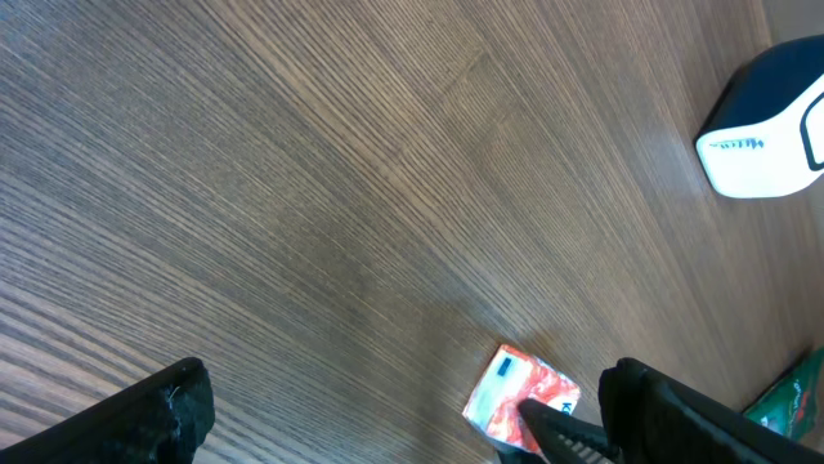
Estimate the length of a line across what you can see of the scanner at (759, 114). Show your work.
Physical size ≈ 12.1 cm
Edge pixels: (759, 54), (759, 197)
Size in pixels = 197 - 54 = 143 px
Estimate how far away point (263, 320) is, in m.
0.194
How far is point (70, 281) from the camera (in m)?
0.155
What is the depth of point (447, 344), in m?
0.253
